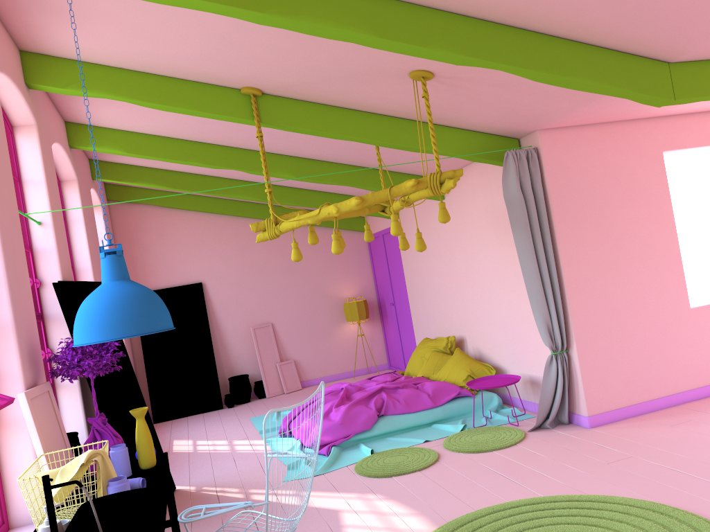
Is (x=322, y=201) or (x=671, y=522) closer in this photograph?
(x=671, y=522)

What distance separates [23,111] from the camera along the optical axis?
5154 mm

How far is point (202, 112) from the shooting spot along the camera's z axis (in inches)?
214

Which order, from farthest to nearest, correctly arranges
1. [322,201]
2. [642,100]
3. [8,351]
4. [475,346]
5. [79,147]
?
[322,201] → [475,346] → [79,147] → [642,100] → [8,351]

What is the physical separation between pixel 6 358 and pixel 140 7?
245cm

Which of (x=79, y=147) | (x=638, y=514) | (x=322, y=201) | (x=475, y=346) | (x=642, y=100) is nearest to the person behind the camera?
(x=638, y=514)

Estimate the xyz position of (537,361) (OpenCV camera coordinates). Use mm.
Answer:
(1973, 953, 6640)

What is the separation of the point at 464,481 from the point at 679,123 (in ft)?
14.2

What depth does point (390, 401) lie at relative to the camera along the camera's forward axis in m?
7.03

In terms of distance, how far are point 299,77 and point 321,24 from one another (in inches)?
59.4

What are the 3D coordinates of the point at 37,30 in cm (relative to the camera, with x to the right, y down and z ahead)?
(-241, -184, 467)

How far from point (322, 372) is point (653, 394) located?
637cm

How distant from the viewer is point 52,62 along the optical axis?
5.13m

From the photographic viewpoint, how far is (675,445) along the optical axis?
5.07 metres

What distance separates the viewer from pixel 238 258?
36.4ft

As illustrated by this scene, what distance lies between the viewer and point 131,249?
10.6m

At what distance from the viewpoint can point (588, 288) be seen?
19.7 feet

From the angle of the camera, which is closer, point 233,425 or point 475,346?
point 475,346

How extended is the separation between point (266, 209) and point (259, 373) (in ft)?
9.74

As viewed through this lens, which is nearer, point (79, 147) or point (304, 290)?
point (79, 147)

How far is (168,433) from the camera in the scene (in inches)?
361

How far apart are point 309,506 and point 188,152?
437 centimetres

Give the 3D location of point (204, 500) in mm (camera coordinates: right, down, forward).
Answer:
(-1405, 2120, 5727)
